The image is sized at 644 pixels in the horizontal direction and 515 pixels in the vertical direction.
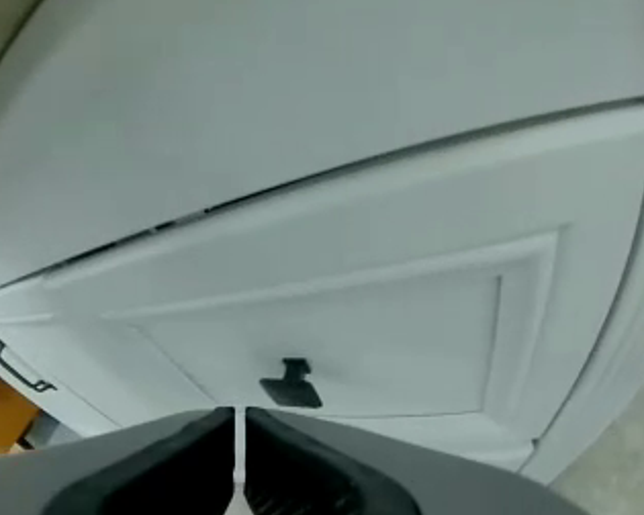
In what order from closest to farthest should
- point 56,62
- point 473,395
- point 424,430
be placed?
point 56,62 < point 473,395 < point 424,430

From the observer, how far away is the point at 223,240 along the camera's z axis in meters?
0.10

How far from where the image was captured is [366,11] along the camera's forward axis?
5.6 cm

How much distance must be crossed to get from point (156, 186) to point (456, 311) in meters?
0.11

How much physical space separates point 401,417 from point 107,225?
0.19 meters

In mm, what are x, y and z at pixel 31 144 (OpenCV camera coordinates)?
(-104, -44, 78)

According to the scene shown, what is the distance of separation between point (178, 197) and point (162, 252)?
0.03 meters

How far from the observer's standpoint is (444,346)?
0.13 meters

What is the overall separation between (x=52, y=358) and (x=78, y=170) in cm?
28.5

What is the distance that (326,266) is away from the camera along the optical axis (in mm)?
103

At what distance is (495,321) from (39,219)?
19.9cm

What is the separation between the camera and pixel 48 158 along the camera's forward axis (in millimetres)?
82

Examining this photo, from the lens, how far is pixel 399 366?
0.14 m

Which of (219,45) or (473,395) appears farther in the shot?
(473,395)

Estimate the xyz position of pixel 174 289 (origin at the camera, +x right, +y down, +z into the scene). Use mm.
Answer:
(-63, 14, 122)

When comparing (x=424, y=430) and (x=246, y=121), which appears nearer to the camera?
(x=246, y=121)

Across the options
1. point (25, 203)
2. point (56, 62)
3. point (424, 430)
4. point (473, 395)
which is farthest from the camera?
point (424, 430)

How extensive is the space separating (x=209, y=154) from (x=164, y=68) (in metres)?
0.03

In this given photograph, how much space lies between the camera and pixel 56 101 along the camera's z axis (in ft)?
0.22

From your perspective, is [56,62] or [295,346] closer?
[56,62]

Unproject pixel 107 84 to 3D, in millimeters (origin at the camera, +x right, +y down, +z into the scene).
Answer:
(-58, -50, 66)

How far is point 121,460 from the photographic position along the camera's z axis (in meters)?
0.06

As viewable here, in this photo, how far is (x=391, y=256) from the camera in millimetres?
97
